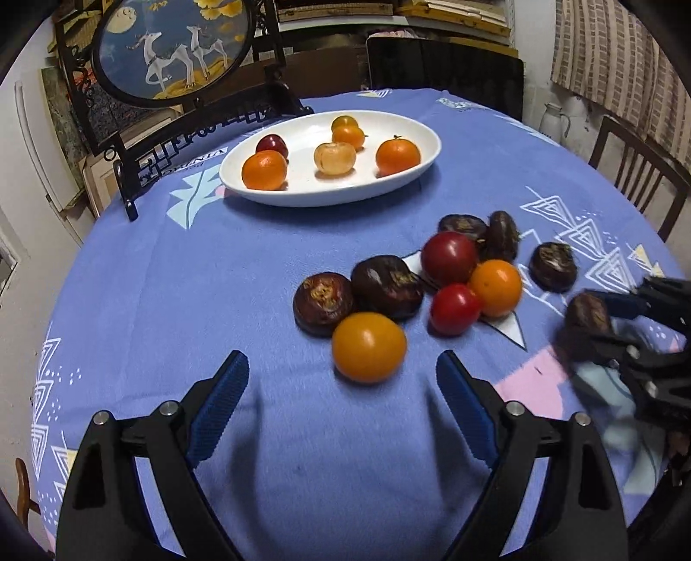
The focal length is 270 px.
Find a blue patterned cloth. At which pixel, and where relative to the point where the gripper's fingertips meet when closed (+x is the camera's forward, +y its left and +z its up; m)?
(216, 276), offset (0.070, 0.102, 0.041)

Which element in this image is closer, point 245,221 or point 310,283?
point 310,283

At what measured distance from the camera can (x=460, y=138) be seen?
0.339 metres

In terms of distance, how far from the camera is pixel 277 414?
13.0 cm

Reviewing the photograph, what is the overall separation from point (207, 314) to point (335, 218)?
5.26 inches

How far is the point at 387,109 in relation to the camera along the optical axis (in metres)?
0.452

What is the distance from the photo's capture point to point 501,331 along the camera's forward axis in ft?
0.484

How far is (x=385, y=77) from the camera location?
0.933 meters

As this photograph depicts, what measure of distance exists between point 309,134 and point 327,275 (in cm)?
28.9

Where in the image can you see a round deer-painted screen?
(173, 48)

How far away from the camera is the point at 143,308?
0.187 metres

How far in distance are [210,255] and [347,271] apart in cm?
12.6

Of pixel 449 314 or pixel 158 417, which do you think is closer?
pixel 158 417

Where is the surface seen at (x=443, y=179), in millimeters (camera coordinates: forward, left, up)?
(263, -112, 116)

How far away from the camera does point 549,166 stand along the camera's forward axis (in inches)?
11.11

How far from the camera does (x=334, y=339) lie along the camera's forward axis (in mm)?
128

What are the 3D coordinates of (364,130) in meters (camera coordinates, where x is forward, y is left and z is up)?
(0.339, -0.032, 0.223)

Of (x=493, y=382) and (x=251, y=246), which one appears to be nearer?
(x=493, y=382)

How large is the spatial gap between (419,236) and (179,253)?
0.740ft
